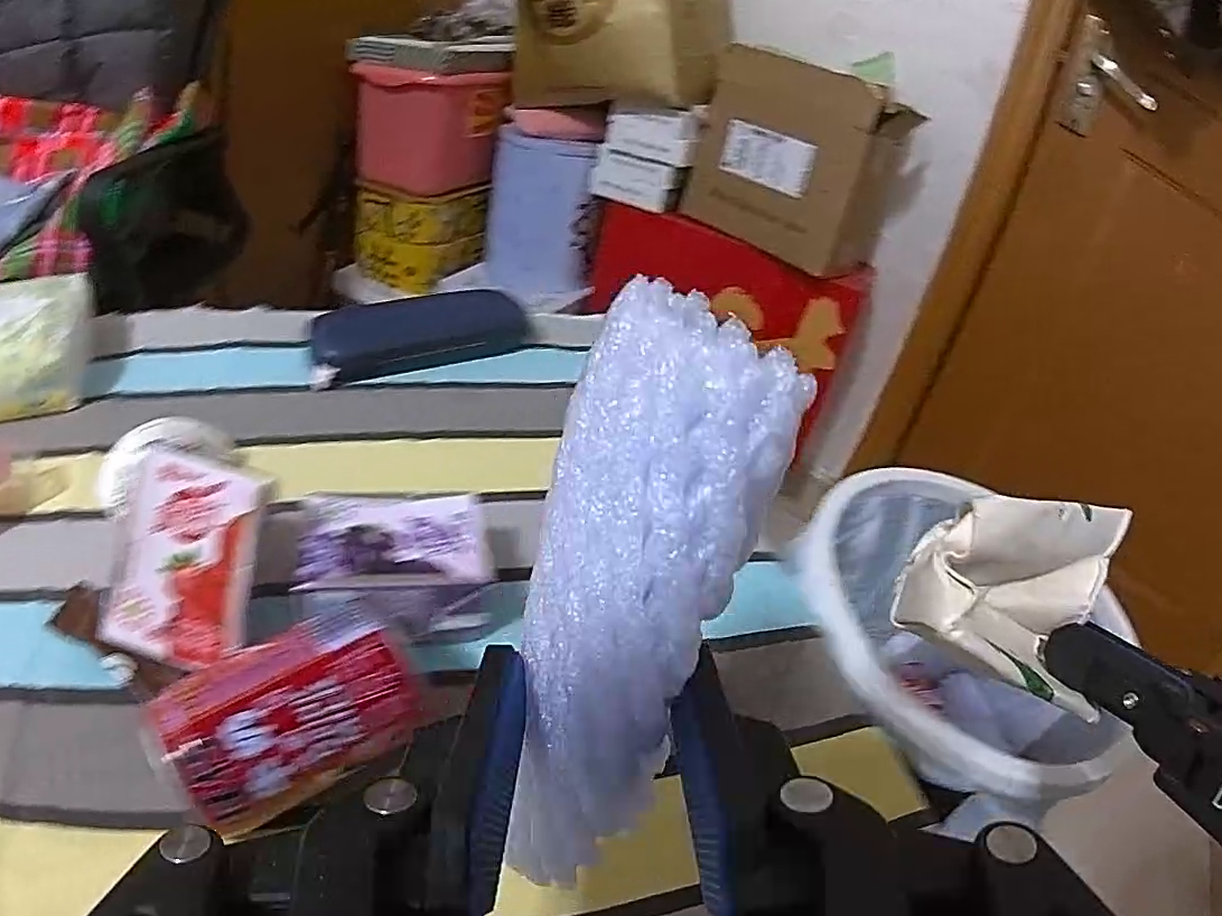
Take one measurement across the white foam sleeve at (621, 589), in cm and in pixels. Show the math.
True size ≈ 2.9 cm
Endpoints: (536, 555), (705, 623)
Apparent size = √((705 − 536)² + (623 − 555)²) = 182 px
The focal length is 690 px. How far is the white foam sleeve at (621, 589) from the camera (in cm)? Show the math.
Distance from the camera = focal length × true size ÷ apparent size = 690 × 2.9 ÷ 182 = 11.0 cm
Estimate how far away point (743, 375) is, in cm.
10.7
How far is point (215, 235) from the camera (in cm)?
79.3
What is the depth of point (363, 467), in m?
0.324
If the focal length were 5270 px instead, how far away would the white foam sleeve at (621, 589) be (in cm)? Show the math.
Distance from the camera = focal length × true size ÷ apparent size = 5270 × 2.9 ÷ 182 = 84.0 cm
